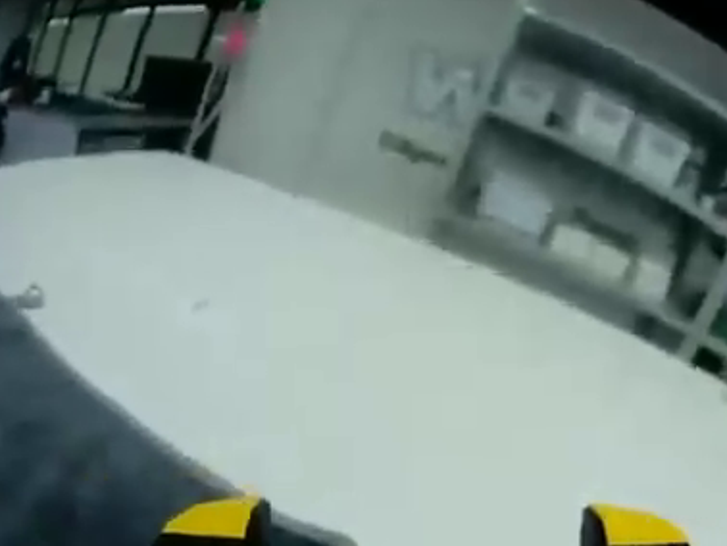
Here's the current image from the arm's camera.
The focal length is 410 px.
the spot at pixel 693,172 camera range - 209.1 centimeters
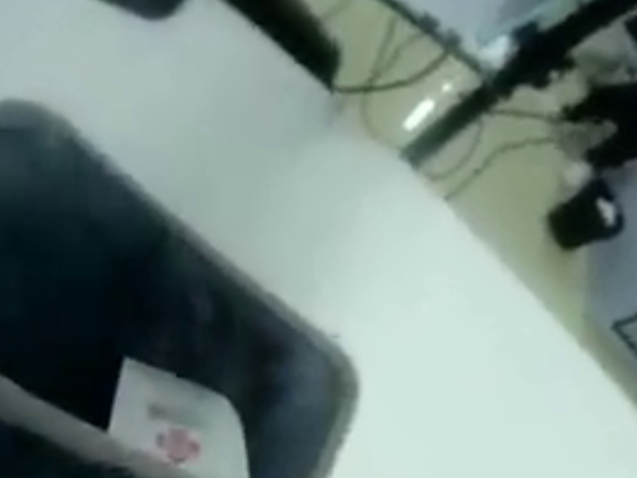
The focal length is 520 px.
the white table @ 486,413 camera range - 38.4 centimeters
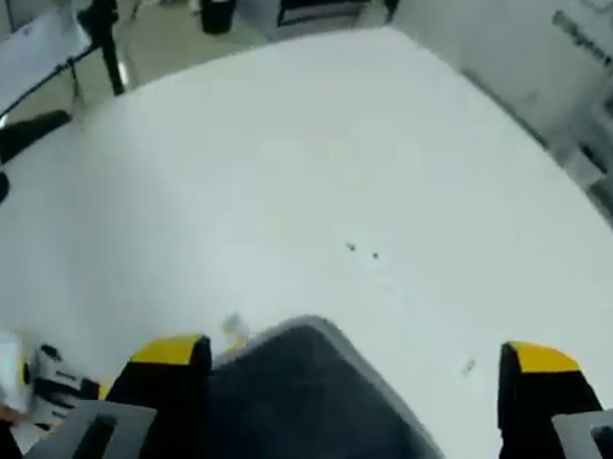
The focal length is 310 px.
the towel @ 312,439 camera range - 28.6 centimeters
